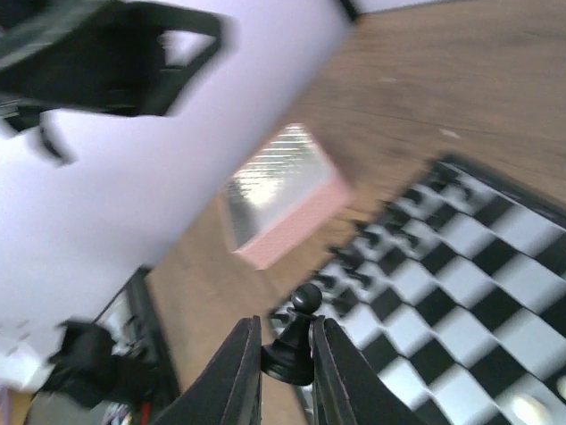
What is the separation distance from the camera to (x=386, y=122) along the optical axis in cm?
49.3

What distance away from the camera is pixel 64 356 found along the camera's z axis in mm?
405

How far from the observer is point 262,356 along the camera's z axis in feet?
0.30

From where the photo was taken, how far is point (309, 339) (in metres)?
0.09

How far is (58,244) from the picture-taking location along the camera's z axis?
670 mm

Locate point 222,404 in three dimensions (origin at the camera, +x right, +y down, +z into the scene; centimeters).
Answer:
(-0.9, 3.0, 5.4)

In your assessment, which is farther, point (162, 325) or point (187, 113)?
point (187, 113)

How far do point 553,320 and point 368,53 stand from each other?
538mm

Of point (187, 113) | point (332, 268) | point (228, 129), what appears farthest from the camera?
point (228, 129)

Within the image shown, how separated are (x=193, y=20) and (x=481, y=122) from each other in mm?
339

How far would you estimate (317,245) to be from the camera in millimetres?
449

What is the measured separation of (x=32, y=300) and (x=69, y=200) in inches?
8.78

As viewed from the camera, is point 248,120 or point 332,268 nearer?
point 332,268

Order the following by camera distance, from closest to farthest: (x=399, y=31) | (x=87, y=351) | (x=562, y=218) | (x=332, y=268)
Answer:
(x=562, y=218)
(x=332, y=268)
(x=87, y=351)
(x=399, y=31)

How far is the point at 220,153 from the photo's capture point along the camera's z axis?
29.92 inches

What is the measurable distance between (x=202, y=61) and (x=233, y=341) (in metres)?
0.16

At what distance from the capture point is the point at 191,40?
0.65m

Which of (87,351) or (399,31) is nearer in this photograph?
(87,351)

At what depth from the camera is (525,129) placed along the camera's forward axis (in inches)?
13.75

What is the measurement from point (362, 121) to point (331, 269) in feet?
0.83

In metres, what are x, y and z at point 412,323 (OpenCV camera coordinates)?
(0.111, 0.096, 0.300)

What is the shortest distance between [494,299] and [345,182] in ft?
0.82

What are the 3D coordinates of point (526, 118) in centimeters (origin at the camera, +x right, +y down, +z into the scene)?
(25.1, -9.7, 35.6)
